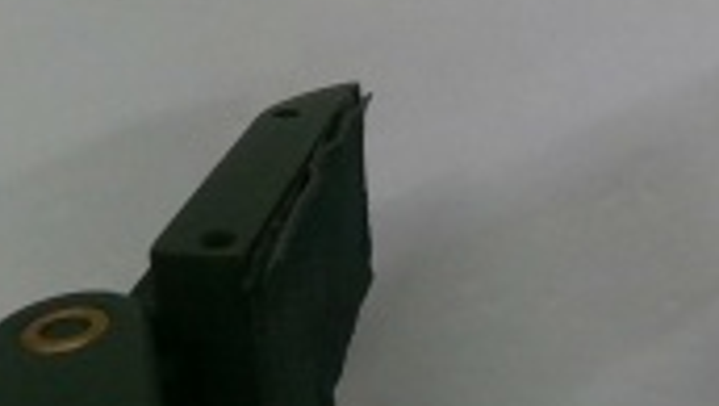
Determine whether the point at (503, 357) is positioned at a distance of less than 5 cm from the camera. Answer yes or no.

no

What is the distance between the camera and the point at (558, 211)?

12 cm

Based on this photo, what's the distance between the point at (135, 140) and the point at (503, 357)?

6 cm

